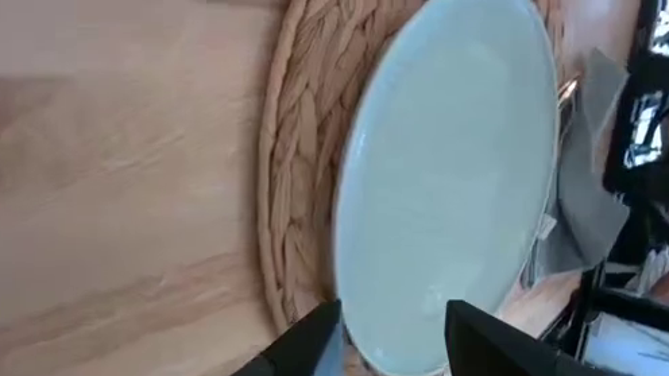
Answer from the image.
**How far past the fingertips, in the pointing direction, is the plate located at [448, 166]?**
~20.5 cm

**Identify whether the plate is left or right of the gripper in the image.**
right

**I'd like to know the vertical offset, gripper frame, from my fingers' line to the plate.**
up 0.5 cm

